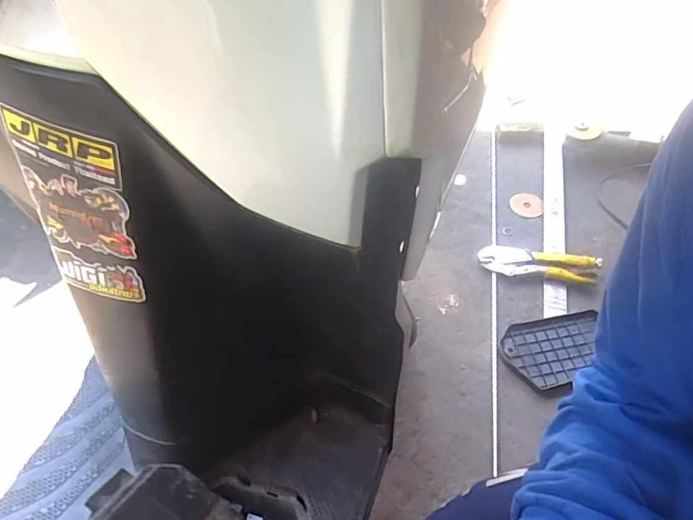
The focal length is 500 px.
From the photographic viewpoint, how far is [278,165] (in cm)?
43.6

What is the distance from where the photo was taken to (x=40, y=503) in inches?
17.12

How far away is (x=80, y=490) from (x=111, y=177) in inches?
12.57

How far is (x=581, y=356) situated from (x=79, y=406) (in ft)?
2.36

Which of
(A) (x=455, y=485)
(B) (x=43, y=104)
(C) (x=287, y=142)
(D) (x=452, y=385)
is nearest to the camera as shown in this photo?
(B) (x=43, y=104)

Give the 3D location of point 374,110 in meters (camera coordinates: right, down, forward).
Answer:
(0.010, -0.053, 0.178)

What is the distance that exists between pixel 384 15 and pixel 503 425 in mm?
721

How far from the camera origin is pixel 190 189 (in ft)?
0.88

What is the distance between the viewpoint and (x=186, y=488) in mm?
284

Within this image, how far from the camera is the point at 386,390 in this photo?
44.3cm

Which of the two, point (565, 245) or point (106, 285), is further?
point (565, 245)

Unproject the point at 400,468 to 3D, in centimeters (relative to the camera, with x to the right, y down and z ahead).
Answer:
(7.9, 30.2, 72.0)

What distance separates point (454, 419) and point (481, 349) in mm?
138

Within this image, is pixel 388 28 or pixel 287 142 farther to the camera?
pixel 287 142

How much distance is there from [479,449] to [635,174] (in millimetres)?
687

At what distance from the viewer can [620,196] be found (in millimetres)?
1023

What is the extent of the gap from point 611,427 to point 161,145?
350 millimetres

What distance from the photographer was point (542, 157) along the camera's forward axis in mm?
1141

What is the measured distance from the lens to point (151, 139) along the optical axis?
24.9 cm

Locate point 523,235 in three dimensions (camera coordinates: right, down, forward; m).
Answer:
(0.356, -0.049, 0.991)

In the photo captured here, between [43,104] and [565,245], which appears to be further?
[565,245]

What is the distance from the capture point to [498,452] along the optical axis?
0.72 metres

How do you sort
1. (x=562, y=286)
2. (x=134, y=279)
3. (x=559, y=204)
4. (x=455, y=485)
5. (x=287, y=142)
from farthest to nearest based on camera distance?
(x=559, y=204) → (x=562, y=286) → (x=455, y=485) → (x=287, y=142) → (x=134, y=279)
